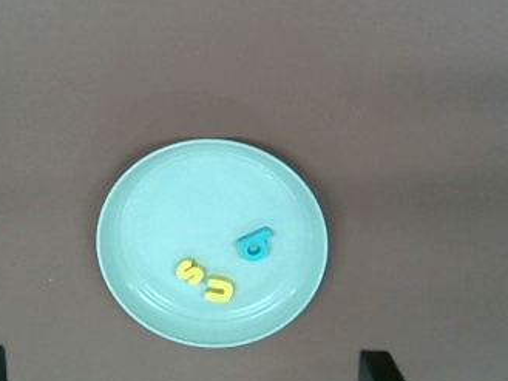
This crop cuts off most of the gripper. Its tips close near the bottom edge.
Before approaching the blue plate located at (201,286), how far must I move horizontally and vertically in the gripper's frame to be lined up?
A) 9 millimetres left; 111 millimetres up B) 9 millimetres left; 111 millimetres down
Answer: B) 9 millimetres left; 111 millimetres down
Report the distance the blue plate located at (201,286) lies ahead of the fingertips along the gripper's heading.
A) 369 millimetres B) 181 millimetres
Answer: A) 369 millimetres
